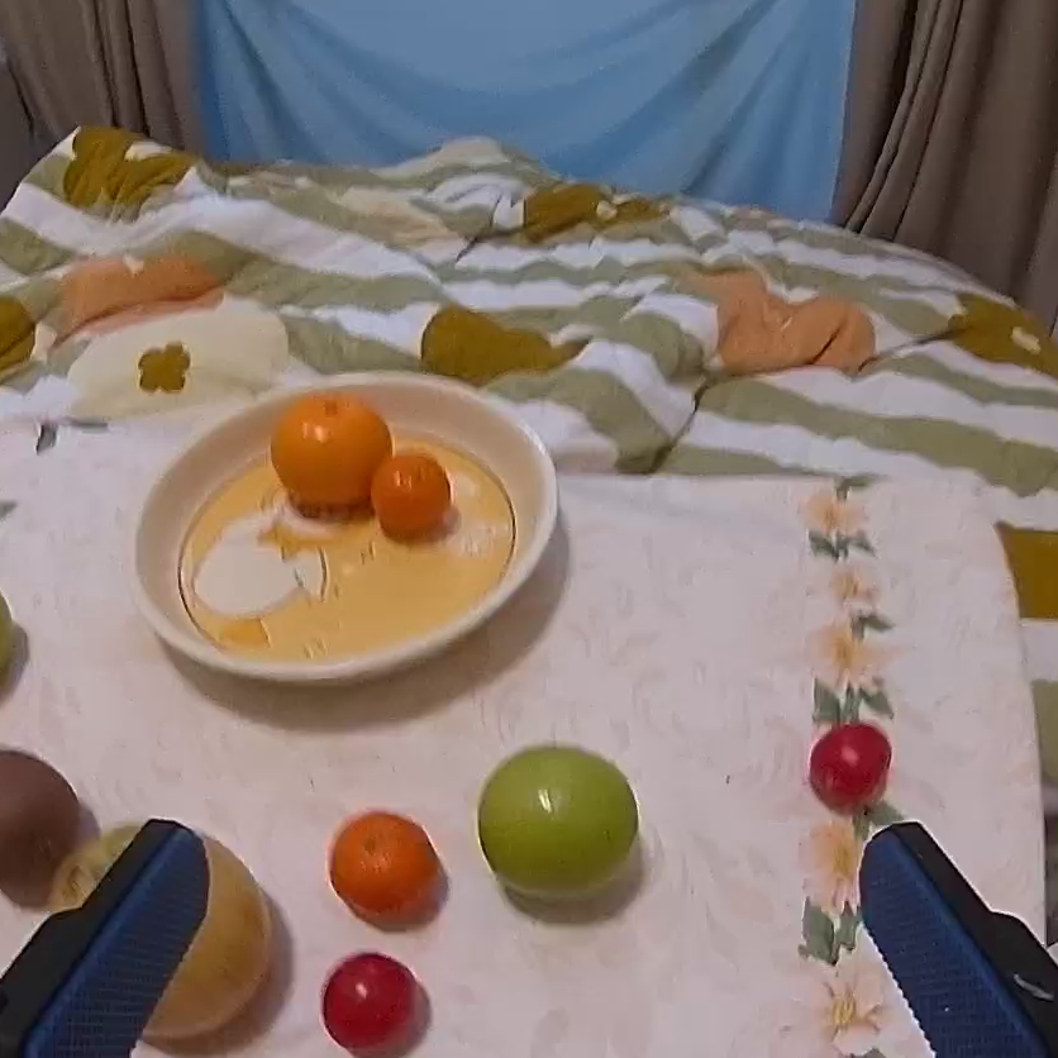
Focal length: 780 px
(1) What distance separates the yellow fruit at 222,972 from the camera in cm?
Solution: 19.7
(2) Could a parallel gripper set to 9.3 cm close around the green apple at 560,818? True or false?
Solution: true
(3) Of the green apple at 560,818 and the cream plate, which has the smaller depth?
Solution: green apple
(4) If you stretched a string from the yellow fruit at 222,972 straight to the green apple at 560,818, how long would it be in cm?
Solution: 11.3
